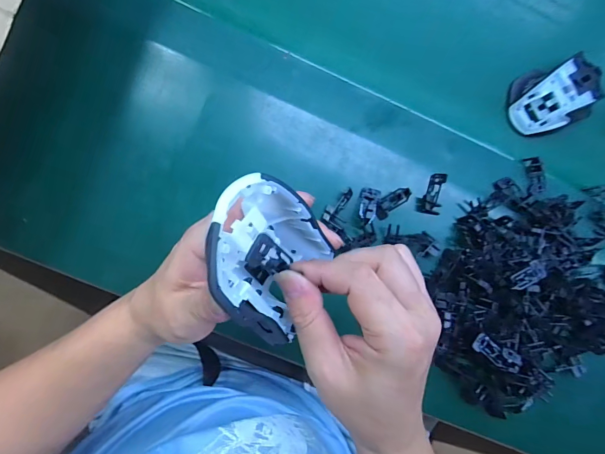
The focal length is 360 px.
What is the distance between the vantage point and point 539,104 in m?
0.42

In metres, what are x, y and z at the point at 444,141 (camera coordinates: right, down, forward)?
(0.162, -0.097, 0.415)

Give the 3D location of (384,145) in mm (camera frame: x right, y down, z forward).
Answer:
(90, -90, 400)

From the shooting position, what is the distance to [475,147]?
423 millimetres

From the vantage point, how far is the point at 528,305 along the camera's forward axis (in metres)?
0.40

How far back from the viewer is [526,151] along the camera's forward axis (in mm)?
442

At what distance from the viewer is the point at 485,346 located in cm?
38.1

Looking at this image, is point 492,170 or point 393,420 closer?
point 393,420

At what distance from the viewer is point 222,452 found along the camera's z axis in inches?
12.29

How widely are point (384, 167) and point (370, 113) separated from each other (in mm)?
61

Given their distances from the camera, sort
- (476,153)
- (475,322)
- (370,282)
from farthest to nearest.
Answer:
(476,153)
(475,322)
(370,282)

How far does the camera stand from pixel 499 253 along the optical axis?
0.39 m

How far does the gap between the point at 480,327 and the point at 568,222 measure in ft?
0.52

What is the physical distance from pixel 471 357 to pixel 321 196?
23.6 centimetres

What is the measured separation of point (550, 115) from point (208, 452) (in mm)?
493

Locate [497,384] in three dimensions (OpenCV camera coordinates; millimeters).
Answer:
(208, 168, 389)

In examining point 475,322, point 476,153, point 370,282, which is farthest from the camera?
point 476,153

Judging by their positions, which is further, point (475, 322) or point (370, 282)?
point (475, 322)

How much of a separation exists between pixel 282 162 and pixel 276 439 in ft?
0.89

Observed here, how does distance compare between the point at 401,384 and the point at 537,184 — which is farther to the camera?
the point at 537,184

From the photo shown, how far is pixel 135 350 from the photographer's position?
0.28 meters

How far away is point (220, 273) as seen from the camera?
0.18 meters

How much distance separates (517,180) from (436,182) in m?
0.10
